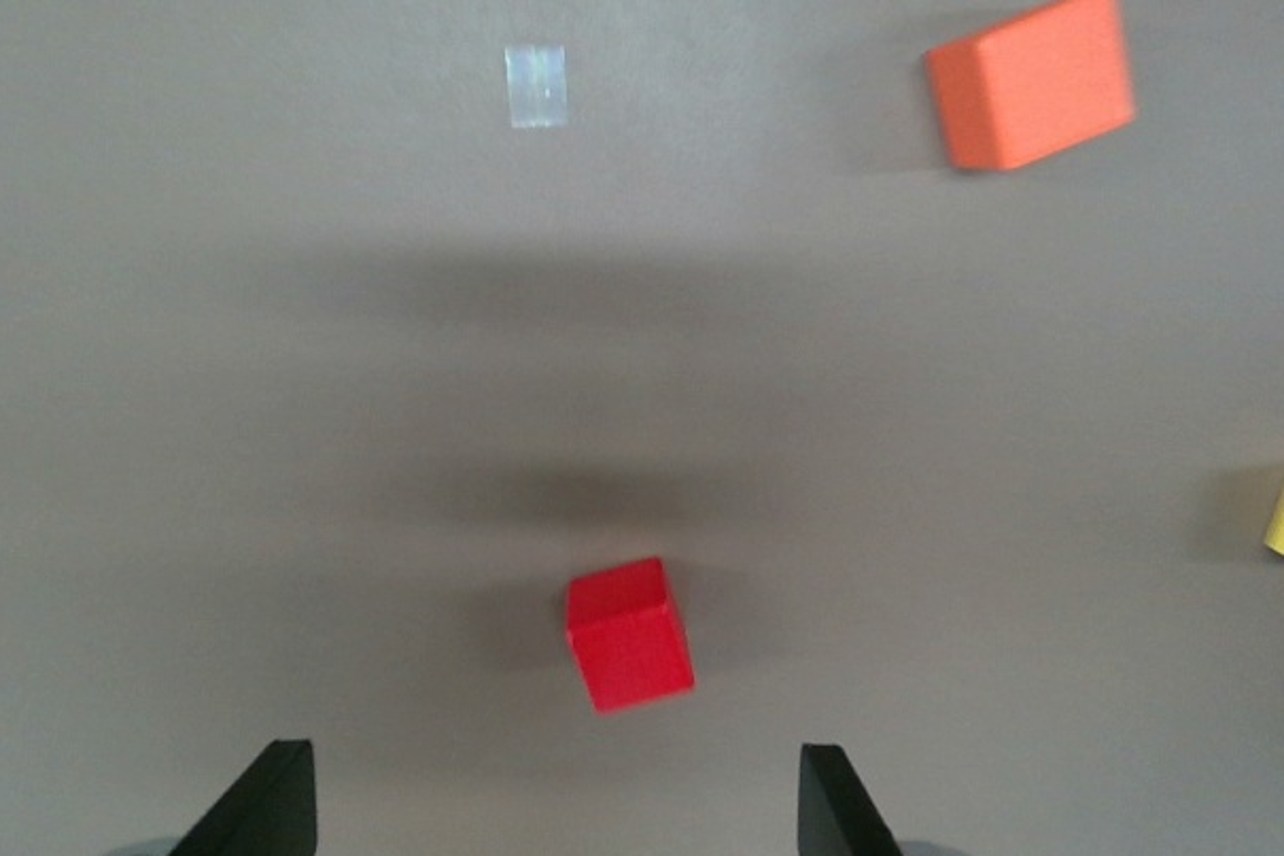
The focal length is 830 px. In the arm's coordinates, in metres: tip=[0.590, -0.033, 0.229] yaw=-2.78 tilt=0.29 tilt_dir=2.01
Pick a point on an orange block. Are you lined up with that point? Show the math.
Orange block: pixel (1032, 86)
Spot straight below the gripper: (575, 398)
Gap right in the picture: about 0.172 m
Gap up in the picture: about 0.130 m
Picture right, in the arm's axes = (cos(yaw), sin(yaw)) = (cos(-2.78), sin(-2.78)) = (-0.935, -0.354)
Picture up, in the arm's axes = (-sin(yaw), cos(yaw)) = (0.354, -0.935)
Move = gap right * picture right + gap up * picture up = 0.172 * (-0.935, -0.354) + 0.130 * (0.354, -0.935) = (-0.115, -0.182) m
Target = tip + move = (0.590, -0.033) + (-0.115, -0.182) = (0.475, -0.215) m
Distance to move = sqrt((-0.115)^2 + (-0.182)^2) = 0.215 m
Lined up (within 0.02 m)? 0.215 >= 0.02, so no
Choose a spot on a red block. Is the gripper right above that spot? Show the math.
Red block: pixel (627, 631)
Spot straight below the gripper: (575, 398)
Gap right in the picture: about 0.020 m
Gap up in the picture: about -0.096 m
Picture right, in the arm's axes = (cos(yaw), sin(yaw)) = (cos(-2.78), sin(-2.78)) = (-0.935, -0.354)
Picture up, in the arm's axes = (-sin(yaw), cos(yaw)) = (0.354, -0.935)
Move = gap right * picture right + gap up * picture up = 0.020 * (-0.935, -0.354) + (-0.096) * (0.354, -0.935) = (-0.053, 0.083) m
Target = tip + move = (0.590, -0.033) + (-0.053, 0.083) = (0.537, 0.050) m
Distance to move = sqrt((-0.053)^2 + 0.083^2) = 0.098 m
Lined up (within 0.02 m)? 0.098 >= 0.02, so no
